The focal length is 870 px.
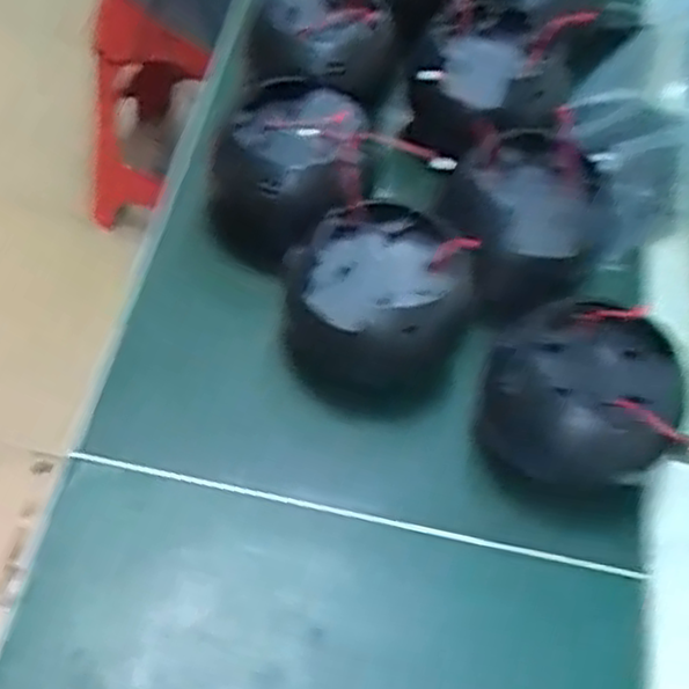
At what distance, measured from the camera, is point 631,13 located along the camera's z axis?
30.98 inches

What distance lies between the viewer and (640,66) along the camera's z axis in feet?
2.525

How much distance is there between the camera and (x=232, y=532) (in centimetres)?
57.3

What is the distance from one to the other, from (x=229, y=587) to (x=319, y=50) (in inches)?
17.44

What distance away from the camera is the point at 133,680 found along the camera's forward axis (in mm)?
492

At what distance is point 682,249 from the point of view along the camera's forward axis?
2.528 feet

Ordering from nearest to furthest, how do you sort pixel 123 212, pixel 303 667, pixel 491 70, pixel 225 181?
pixel 303 667 → pixel 225 181 → pixel 491 70 → pixel 123 212

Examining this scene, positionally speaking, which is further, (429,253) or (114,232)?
(114,232)

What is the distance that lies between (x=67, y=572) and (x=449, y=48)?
499 mm

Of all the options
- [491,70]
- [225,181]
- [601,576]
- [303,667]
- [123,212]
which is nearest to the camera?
[303,667]

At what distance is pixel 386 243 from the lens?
2.093 feet

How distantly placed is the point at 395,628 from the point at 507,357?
0.190m

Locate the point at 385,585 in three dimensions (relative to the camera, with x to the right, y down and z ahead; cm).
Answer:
(2.7, 15.6, 55.5)

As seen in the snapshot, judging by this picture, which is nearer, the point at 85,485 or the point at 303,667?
the point at 303,667

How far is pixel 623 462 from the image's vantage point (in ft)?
1.850

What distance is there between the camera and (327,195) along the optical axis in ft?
2.087

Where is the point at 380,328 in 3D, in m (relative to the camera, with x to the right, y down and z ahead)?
(0.023, -0.009, 0.588)

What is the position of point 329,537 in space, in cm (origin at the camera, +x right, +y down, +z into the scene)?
(-1.0, 13.0, 57.5)

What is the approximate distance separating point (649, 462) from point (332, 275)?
0.803 ft

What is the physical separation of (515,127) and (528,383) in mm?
214

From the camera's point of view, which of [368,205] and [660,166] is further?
[660,166]

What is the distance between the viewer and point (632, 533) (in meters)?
0.580

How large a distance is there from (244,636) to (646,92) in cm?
55.3
